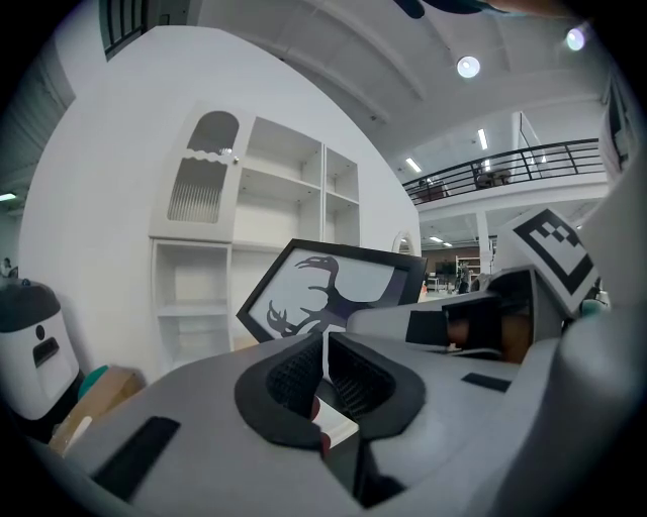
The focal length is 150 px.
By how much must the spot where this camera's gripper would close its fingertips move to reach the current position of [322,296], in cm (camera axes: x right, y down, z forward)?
(-0.9, -1.1, 5.3)

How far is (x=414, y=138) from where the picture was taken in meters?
3.171

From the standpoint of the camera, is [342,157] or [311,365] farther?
[342,157]

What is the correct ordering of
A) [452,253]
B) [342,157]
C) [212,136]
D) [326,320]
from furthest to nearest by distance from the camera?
[452,253] > [342,157] > [212,136] > [326,320]

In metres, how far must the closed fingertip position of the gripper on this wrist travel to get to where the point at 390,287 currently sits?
0.065

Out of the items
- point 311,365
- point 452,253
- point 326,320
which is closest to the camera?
point 311,365

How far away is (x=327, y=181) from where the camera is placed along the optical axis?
3.429 feet

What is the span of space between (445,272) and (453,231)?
7.373ft

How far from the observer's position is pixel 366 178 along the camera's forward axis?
136.6cm

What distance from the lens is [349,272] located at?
0.548ft

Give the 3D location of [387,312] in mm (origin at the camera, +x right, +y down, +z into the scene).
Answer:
(44, 38, 97)

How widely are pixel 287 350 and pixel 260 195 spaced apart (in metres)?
0.872

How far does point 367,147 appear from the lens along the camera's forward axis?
1.442 metres

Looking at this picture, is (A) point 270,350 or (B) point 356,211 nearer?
(A) point 270,350

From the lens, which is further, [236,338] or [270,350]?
[236,338]

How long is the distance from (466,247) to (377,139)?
19.219 ft

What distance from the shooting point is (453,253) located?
566.6cm

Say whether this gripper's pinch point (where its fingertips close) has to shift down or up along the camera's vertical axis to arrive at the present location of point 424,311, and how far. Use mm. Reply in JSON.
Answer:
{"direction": "up", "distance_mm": 21}

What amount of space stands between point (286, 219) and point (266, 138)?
0.481 meters

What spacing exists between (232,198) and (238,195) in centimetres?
28.3

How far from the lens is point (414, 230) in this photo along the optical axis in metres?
1.943

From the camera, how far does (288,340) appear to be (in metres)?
0.092

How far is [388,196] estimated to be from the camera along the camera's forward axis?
158.1 cm

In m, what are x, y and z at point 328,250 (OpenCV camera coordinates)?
(0.006, -0.009, 0.203)

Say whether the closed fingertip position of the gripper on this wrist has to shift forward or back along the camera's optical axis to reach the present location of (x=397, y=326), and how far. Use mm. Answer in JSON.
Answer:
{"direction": "back", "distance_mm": 22}

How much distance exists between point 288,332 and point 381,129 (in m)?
5.154

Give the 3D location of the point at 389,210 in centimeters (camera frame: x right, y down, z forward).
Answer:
(72.5, -52.4, 156.5)
